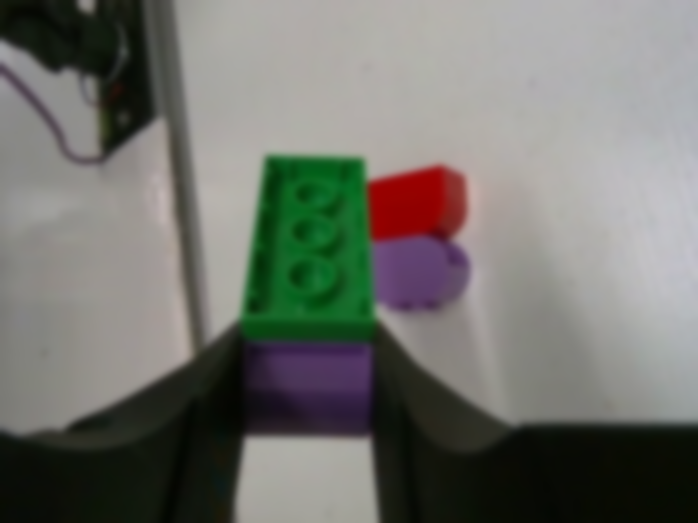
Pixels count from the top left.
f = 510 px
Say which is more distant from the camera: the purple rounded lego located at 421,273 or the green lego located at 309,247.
the purple rounded lego
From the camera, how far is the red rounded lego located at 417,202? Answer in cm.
approx. 30.0 centimetres
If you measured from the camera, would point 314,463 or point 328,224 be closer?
point 328,224
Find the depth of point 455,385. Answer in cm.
approx. 31.0 centimetres
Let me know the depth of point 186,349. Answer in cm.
approx. 46.2 centimetres
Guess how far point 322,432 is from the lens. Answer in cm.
approx. 12.3 centimetres
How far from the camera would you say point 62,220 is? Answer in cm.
approx. 63.6 centimetres
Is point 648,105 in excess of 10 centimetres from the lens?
yes
